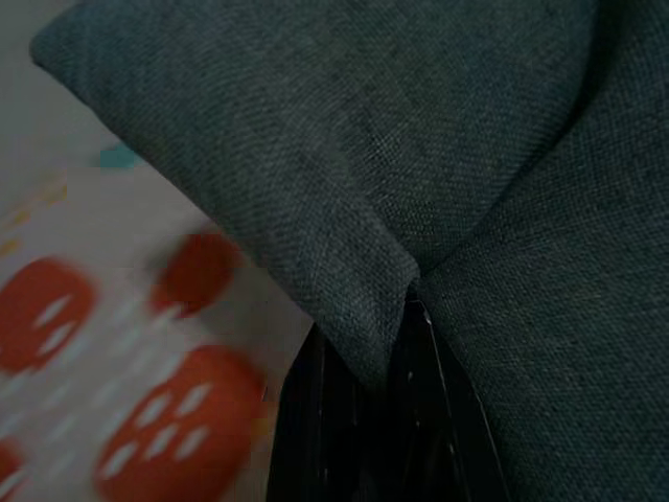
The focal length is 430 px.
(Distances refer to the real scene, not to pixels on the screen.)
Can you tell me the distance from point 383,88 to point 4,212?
0.224m

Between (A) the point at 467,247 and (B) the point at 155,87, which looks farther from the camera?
(A) the point at 467,247

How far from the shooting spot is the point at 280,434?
64 millimetres

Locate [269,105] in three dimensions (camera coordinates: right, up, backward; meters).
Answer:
(-0.011, 0.023, -0.067)

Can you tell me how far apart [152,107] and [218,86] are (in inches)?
0.48

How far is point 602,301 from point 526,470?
1.30 inches

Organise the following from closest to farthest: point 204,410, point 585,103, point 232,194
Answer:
1. point 232,194
2. point 585,103
3. point 204,410

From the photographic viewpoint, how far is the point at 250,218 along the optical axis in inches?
2.60

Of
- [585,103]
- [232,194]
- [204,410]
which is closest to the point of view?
[232,194]

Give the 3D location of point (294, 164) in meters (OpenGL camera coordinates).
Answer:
(-0.007, 0.013, -0.066)

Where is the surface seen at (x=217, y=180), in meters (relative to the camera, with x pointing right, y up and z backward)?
(-0.019, 0.011, -0.067)

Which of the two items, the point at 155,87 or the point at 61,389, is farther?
the point at 61,389

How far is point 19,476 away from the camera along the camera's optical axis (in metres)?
0.148

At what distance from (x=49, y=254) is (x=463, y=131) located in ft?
0.657

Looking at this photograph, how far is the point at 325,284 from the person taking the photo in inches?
2.63

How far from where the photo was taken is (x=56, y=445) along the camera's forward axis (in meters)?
0.153

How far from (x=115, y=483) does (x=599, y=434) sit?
5.90 inches

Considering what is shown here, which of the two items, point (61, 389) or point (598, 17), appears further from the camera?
point (61, 389)

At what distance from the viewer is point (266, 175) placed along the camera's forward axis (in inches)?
2.56

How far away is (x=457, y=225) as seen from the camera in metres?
0.090

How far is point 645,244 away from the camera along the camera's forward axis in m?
0.079

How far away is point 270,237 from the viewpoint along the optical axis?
0.066 m

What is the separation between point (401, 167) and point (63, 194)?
214 millimetres
